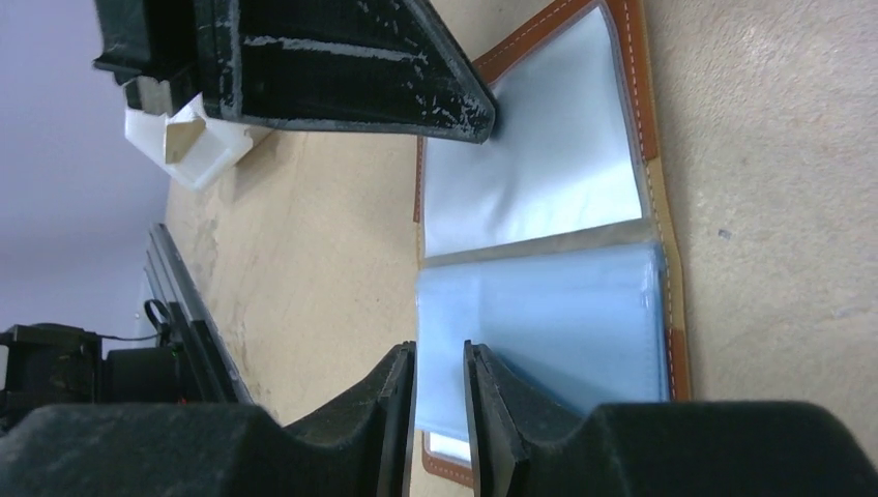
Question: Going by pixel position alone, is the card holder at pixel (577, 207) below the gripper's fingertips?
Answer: No.

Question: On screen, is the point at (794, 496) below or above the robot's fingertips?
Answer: Below.

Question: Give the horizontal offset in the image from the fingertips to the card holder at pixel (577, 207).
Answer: 4.1 centimetres to the right.

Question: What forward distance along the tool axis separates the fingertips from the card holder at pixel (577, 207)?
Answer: 1.9 centimetres.

